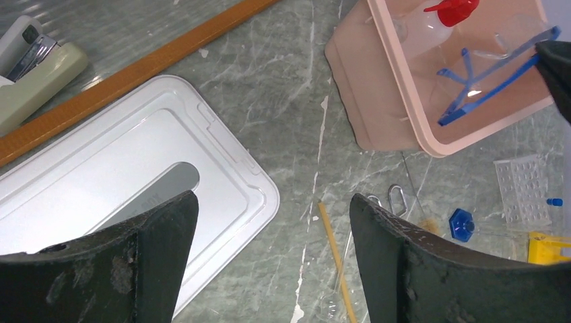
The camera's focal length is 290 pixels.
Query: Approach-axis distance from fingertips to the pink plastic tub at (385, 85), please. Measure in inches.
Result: 7.5 inches
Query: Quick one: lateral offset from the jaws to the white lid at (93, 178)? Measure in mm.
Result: Left: 189 millimeters
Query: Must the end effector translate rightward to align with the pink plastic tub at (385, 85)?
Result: Yes
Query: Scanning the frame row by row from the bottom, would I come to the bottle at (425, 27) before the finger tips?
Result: No
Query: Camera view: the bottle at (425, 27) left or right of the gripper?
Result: Right
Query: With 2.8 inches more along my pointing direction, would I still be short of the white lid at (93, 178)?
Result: Yes
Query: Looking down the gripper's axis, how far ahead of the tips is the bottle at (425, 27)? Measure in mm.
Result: 293 millimeters
